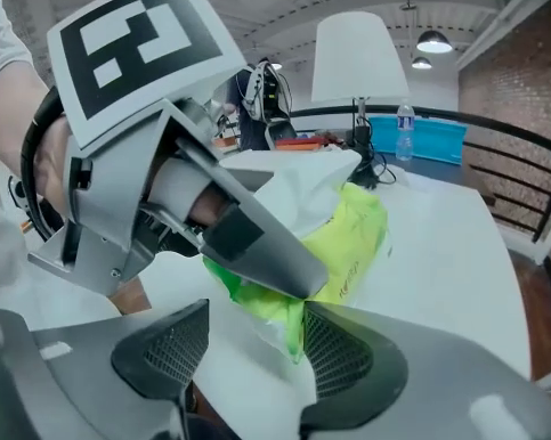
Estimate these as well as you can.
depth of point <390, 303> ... 0.163 metres
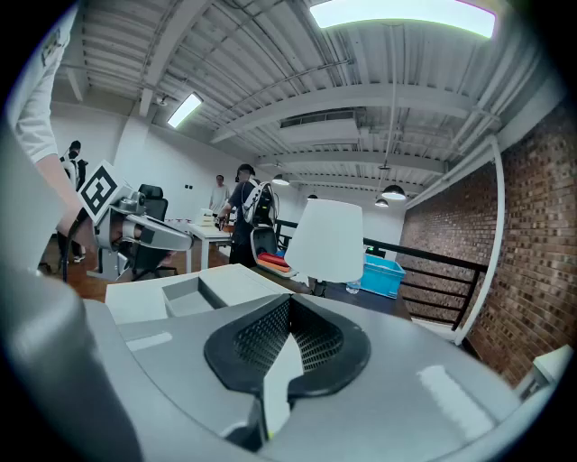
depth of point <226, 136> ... 2.810 metres
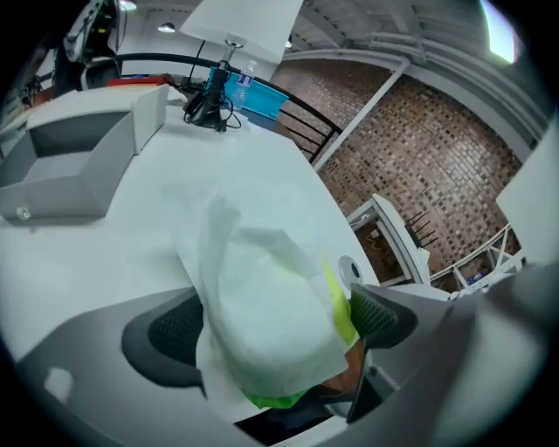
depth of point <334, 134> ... 1.867 metres
